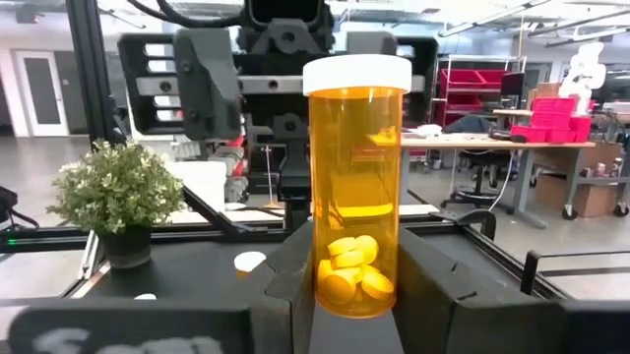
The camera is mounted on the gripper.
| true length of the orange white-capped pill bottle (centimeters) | 6.4 |
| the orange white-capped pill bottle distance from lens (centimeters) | 7.3 |
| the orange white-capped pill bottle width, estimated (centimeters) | 2.2 |
